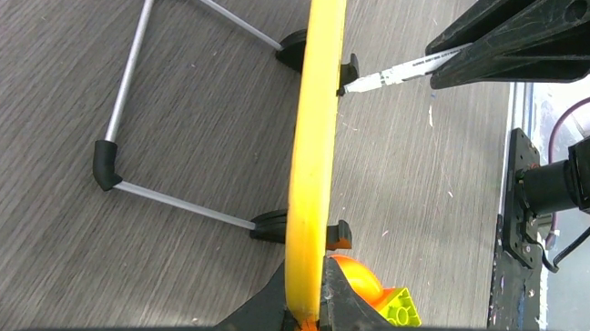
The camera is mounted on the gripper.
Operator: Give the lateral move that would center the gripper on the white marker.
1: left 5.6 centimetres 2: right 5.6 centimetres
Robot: 2
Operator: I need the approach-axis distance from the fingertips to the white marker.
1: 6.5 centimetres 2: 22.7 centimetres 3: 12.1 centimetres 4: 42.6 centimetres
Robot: 3
